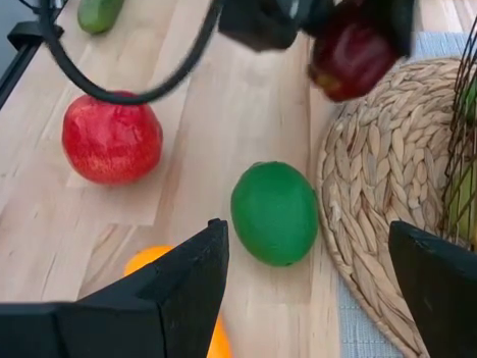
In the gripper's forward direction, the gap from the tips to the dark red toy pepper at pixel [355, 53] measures 0.147 metres.
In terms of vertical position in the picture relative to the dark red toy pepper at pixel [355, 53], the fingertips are further down.
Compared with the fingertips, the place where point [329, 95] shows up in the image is higher.
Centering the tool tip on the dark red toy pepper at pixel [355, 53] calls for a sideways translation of 0.039 metres to the right.
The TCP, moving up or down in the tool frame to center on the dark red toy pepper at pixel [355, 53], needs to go 0.055 metres up.
